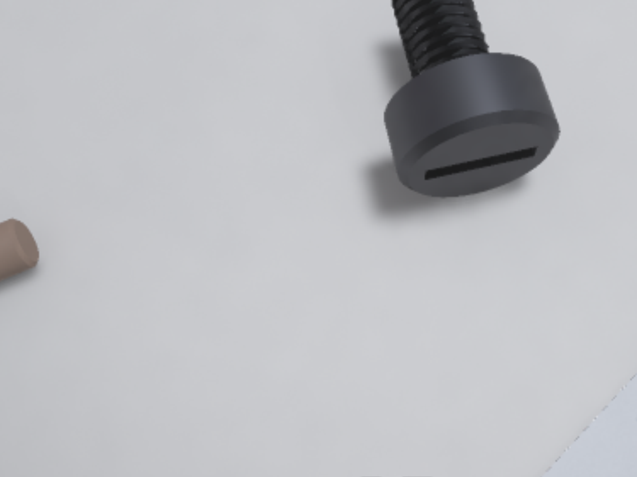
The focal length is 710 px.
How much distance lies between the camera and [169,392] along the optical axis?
6.68 inches

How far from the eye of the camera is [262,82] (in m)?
0.20

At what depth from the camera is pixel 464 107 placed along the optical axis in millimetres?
144

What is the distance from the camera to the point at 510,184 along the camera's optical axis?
17.7 cm

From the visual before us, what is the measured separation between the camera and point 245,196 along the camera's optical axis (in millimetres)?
185

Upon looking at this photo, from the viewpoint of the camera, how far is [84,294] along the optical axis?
7.13 inches

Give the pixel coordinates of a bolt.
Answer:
(461,101)

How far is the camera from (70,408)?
17.2 cm

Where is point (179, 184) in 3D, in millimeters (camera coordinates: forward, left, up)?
(189, 36, 14)

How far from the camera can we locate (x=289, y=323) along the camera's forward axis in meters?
0.17
